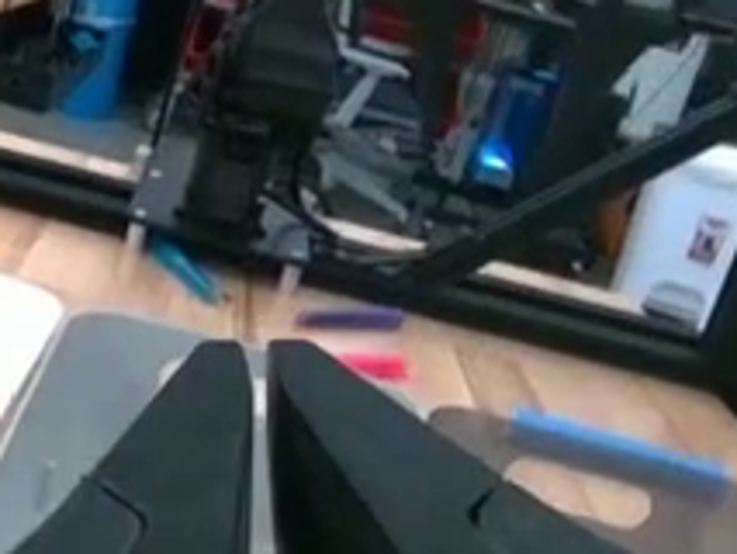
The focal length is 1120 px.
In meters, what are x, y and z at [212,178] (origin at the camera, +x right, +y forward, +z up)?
(-0.106, 0.745, 0.066)

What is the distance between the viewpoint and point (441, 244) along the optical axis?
2.626 feet

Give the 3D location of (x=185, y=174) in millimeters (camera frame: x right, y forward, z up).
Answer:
(-133, 791, 73)

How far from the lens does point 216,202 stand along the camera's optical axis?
0.748 metres

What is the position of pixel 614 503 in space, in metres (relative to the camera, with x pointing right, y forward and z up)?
(0.092, 0.464, -0.087)

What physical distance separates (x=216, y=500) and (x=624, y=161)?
72.8 centimetres

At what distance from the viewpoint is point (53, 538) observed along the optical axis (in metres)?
0.065

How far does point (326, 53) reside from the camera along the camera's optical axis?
71.1 cm

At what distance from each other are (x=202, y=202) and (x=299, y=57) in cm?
11.9

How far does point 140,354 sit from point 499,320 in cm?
42.9

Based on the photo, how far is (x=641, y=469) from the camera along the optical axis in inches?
18.12

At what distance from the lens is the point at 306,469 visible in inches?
3.50

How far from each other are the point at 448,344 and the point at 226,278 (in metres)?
0.150

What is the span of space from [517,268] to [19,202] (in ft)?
1.335

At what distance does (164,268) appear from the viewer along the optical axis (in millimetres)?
722

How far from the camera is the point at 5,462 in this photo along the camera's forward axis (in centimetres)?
31.4

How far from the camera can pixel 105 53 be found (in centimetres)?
340.9
